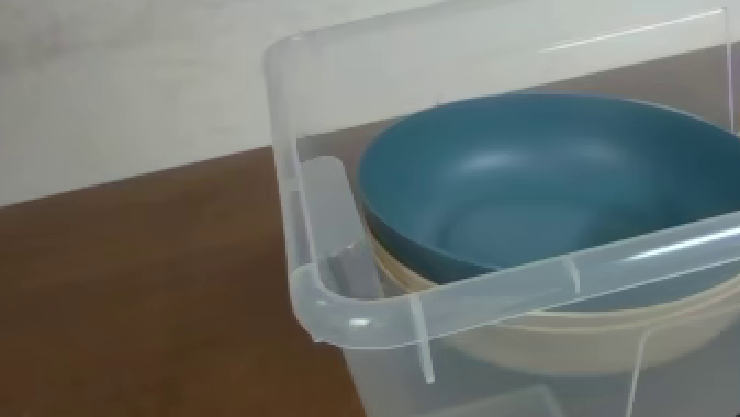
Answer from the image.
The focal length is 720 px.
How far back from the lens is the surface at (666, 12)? The surface at (666, 12) sits about 0.434 meters away.
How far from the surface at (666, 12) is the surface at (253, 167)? Approximately 0.337 meters.
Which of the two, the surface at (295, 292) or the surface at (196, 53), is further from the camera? I'd go with the surface at (196, 53).
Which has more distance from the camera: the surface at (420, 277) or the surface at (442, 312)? That would be the surface at (420, 277).
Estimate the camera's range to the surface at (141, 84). Somewhere near 0.591 meters.
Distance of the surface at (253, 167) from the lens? 0.598 meters from the camera.
